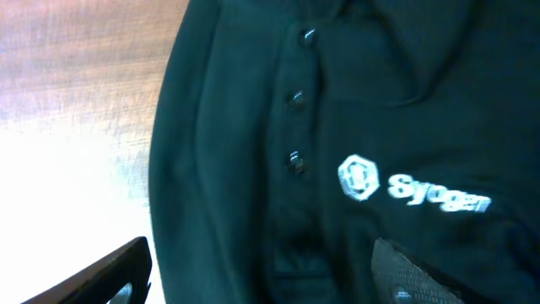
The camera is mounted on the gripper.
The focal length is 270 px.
* **in-hand camera vertical offset from the tool axis to the dark fabric seen at (413, 72):** 47 millimeters up
* **the dark fabric seen at (413, 72) forward separation from the fingertips along the gripper's pointing direction:** 92 millimeters
* **the dark fabric seen at (413, 72) side-to-side offset from the jaws:** 85 millimeters to the right
